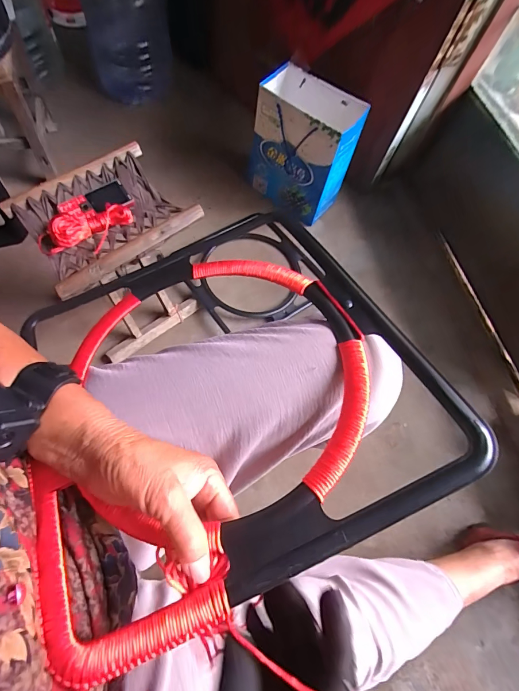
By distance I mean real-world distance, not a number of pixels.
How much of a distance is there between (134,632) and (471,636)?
730 millimetres

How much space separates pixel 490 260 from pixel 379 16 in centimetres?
72.3

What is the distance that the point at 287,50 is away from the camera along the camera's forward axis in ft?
3.334

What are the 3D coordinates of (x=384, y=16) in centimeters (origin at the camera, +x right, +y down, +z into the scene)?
(24.8, -67.8, 76.6)

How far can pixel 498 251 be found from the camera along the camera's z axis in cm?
112.6

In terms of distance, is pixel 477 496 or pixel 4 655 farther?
pixel 477 496

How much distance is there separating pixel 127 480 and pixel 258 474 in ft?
0.440

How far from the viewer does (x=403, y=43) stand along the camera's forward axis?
2.602ft

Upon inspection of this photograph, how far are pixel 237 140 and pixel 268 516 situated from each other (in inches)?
57.14

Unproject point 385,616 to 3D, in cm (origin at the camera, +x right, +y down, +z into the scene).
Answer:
(16.4, 36.6, 49.7)

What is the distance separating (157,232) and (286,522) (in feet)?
1.637

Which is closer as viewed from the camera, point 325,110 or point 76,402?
point 76,402

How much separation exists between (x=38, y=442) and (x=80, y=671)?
145mm

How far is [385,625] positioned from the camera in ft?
1.608

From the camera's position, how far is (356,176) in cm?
103.6

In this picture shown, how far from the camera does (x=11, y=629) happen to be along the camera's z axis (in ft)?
0.603

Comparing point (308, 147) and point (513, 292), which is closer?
point (308, 147)

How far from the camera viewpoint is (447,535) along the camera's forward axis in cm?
75.3

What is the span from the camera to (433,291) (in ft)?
3.008

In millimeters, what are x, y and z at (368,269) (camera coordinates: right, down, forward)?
(321, -234, 1134)

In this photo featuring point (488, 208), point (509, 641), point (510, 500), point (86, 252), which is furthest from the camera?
point (488, 208)

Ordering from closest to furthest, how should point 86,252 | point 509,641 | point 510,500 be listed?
point 86,252, point 509,641, point 510,500

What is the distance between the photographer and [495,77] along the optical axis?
132.4cm
